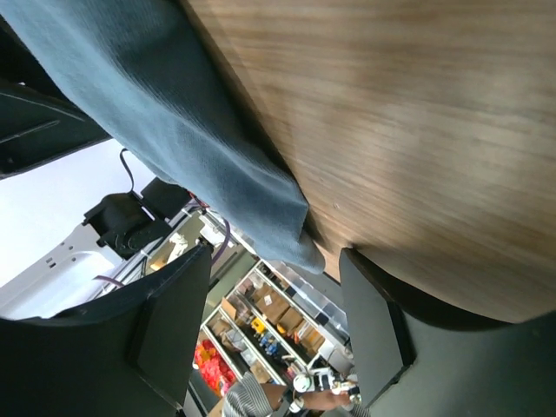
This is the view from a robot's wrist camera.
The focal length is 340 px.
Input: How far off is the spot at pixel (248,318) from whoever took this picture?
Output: approximately 392.9cm
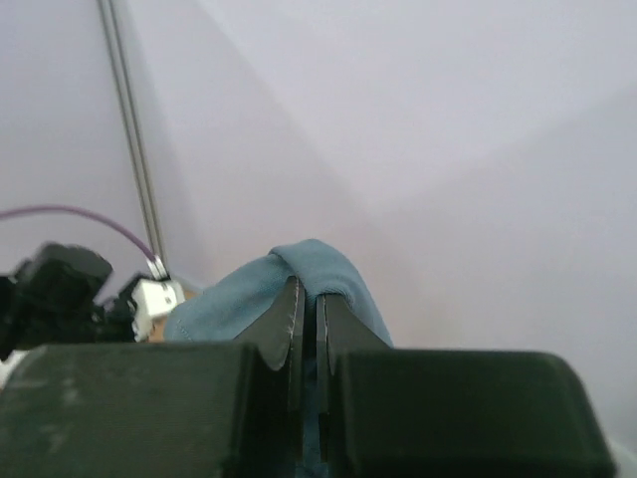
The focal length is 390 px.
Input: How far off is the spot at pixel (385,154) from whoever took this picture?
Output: approximately 65.3cm
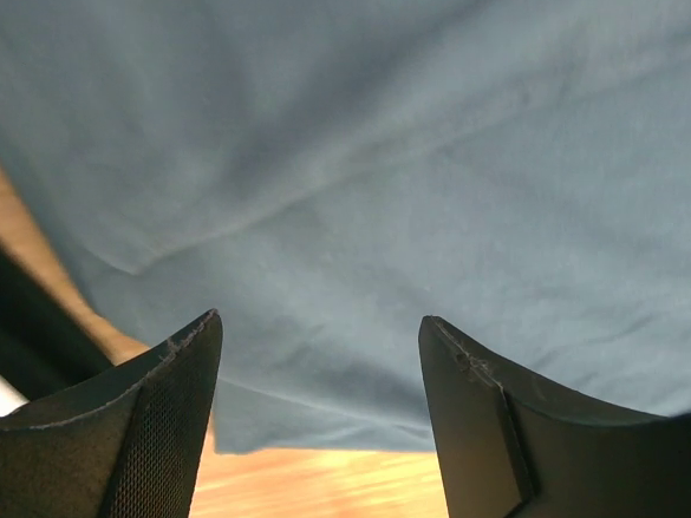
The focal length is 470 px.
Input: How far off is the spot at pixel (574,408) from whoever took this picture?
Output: approximately 7.2cm
